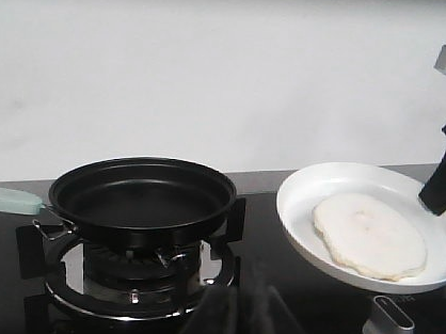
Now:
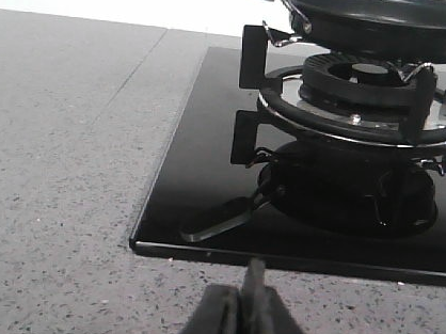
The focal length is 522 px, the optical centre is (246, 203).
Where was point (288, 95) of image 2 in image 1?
[72, 273]
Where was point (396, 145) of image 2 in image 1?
[170, 315]
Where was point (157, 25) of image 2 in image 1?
out of view
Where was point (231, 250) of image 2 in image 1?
out of view
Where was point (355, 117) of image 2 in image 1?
[134, 293]
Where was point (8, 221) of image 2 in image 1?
out of view
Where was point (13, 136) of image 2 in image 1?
out of view
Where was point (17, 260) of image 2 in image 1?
out of view
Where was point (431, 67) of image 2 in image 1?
[186, 252]
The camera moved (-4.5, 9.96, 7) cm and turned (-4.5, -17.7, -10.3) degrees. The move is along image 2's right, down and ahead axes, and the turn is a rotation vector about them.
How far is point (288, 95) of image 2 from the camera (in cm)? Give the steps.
Match in image 1: (72, 273)
Lens distortion: small
Without the rotation = (72, 273) rotated by (4.5, 17.7, 10.3) degrees = (234, 213)
Shift in y = 213 − 95 = 118 px
Pixels from centre = 213 − 203 = 10 px
Depth = (focal length × move down − pixels from centre × move ahead) / shift = (522 × 9.96 − 10 × 7) / 118 = (5199.12 − 70) / 118 = 5129.12 / 118 = 43.5 cm
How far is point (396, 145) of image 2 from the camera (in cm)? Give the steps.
Match in image 1: (170, 315)
Lens distortion: small
Without the rotation = (170, 315) rotated by (4.5, 17.7, 10.3) degrees = (317, 272)
Shift in y = 272 − 145 = 127 px
Pixels from centre = 272 − 203 = 69 px
Depth = (focal length × move down − pixels from centre × move ahead) / shift = (522 × 9.96 − 69 × 7) / 127 = (5199.12 − 483) / 127 = 4716.12 / 127 = 37.1 cm
